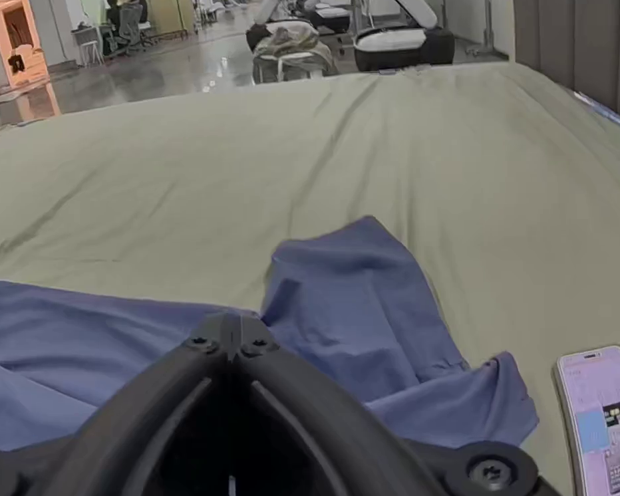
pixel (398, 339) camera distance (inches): 12.3
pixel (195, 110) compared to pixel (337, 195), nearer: pixel (337, 195)
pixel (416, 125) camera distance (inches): 26.2
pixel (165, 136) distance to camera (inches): 29.5
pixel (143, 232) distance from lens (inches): 18.2
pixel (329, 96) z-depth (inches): 34.1
